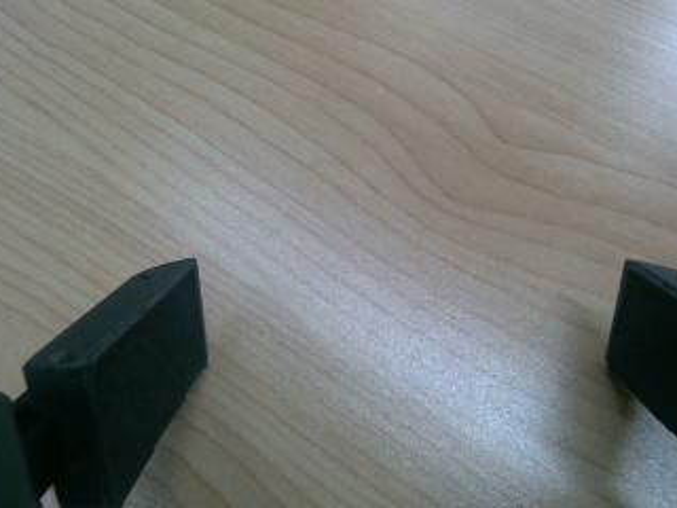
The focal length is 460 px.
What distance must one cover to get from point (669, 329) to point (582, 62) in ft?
0.331

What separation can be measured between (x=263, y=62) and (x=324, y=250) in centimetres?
7.0

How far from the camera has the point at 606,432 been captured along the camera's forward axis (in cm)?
9.0

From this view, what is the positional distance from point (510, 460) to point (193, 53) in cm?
14.4

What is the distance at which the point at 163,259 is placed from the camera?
115 millimetres

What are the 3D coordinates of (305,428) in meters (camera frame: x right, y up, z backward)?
(-0.007, -0.036, -0.095)

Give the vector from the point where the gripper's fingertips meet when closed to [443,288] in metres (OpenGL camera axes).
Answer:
(0.009, 0.000, 0.005)

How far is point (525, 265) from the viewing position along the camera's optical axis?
10.8 cm

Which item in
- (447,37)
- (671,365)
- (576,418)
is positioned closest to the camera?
(671,365)

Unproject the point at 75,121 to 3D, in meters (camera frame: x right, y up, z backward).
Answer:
(-0.076, 0.038, -0.137)

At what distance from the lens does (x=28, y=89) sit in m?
0.144

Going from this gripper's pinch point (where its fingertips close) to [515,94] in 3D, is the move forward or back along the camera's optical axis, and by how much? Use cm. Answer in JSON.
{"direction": "forward", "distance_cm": 2.1}

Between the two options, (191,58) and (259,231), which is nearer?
(259,231)

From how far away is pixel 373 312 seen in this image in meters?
0.105

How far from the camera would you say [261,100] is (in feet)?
0.450

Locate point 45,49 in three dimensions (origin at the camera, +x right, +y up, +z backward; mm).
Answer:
(-94, 66, -152)

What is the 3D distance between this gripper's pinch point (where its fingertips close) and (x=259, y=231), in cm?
3.8

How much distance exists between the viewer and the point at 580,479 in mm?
87

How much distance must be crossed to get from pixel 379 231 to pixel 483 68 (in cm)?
6.6

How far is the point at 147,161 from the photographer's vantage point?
12.9 cm

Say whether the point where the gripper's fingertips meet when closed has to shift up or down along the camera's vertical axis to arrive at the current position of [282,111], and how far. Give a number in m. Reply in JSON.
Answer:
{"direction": "up", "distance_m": 0.050}

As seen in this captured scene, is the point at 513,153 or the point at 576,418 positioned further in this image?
the point at 513,153

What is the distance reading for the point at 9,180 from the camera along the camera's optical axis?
12.9 cm

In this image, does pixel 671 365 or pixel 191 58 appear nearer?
pixel 671 365

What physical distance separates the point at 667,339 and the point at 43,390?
91 mm

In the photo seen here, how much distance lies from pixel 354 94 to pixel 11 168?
0.320ft

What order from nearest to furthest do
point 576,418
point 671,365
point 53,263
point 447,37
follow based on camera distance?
point 671,365
point 576,418
point 53,263
point 447,37
